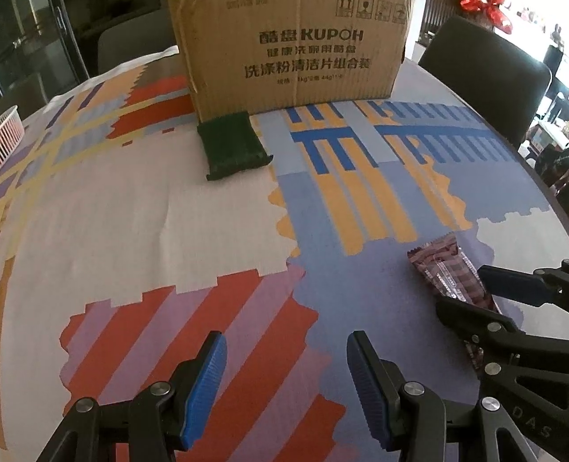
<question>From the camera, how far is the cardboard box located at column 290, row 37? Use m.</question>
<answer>0.204</answer>
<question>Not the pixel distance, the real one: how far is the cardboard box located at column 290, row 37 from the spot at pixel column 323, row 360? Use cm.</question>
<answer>25.9</answer>
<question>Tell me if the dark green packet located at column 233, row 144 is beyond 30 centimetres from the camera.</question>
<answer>No</answer>
